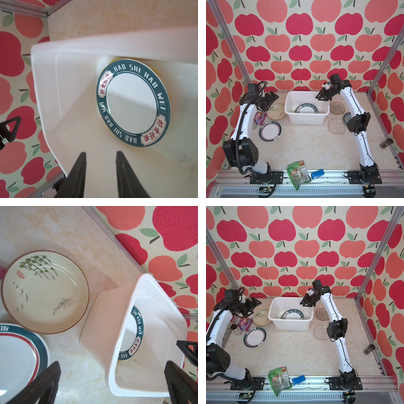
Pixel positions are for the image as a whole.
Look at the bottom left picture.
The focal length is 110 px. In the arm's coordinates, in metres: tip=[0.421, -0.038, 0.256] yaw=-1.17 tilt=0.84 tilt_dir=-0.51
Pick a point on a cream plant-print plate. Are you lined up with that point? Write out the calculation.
Cream plant-print plate: pixel (44, 291)
Spot straight below the gripper: (51, 326)
Offset right in the picture ≈ -0.013 m
Offset up in the picture ≈ 0.078 m
Picture right, in the arm's axes = (cos(yaw), sin(yaw)) = (cos(-1.17), sin(-1.17)) = (0.390, -0.921)
Picture up, in the arm's axes = (-sin(yaw), cos(yaw)) = (0.921, 0.390)
Move = offset right * picture right + offset up * picture up = -0.013 * (0.390, -0.921) + 0.078 * (0.921, 0.390) = (0.067, 0.042) m
Target = tip + move = (0.421, -0.038) + (0.067, 0.042) = (0.488, 0.004) m
Length of the move = sqrt(0.067^2 + 0.042^2) = 0.079 m
Lined up (within 0.02 m)? 0.079 >= 0.02, so no
